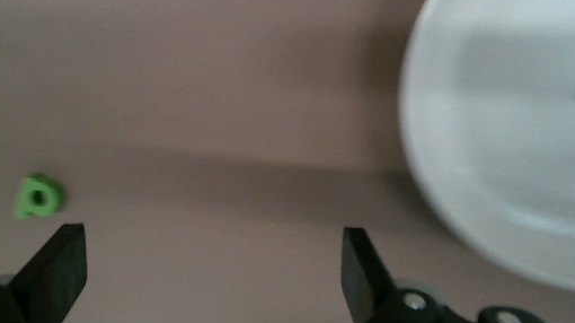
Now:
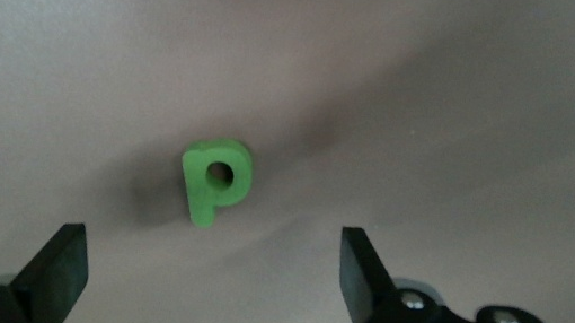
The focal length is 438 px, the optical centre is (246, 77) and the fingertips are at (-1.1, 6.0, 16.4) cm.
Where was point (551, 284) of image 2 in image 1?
out of view
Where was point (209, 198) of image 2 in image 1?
[26, 208]
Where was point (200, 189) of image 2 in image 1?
[22, 201]
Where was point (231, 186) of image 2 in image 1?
[42, 206]
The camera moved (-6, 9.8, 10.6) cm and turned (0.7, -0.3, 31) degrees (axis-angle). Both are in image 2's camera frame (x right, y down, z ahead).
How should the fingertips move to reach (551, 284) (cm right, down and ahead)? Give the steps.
Match in image 1: out of view, so can't triangulate
Depth ≈ 17.9 cm
Right of the camera ≈ 12.7 cm
Down from the camera ≈ 8.5 cm
From the fingertips = (right, down, depth) - fingertips = (12.7, 8.5, 17.9) - (-1.1, 6.0, 16.4) = (13.8, 2.5, 1.5) cm
Is that point where the fingertips would close? no
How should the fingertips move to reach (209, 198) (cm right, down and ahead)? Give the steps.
Match in image 1: (26, 208)
Lens distortion: small
With the camera's turn undone = (26, 208) rotated by (-0.7, 0.3, -31) degrees = (128, 308)
Shift in y = 308 - 198 = 110 px
Pixels from centre = 308 - 77 = 231 px
Depth = (focal length * move down - pixels from centre * move ahead) / shift = (438 * 9.8 - 231 * 10.6) / 110 = (4292.4 - 2448.6) / 110 = 1843.8 / 110 = 16.8 cm
Right of the camera = (x - centre x) * depth / focal length = (209 - 246) * 16.8 / 438 = -1.4 cm
Down from the camera = (y - centre y) * depth / focal length = (198 - 77) * 16.8 / 438 = 4.6 cm
From the fingertips = (right, down, depth) - fingertips = (-1.4, 4.6, 16.8) - (-1.1, 6.0, 16.4) = (-0.3, -1.4, 0.4) cm
Is that point where the fingertips would close? maybe
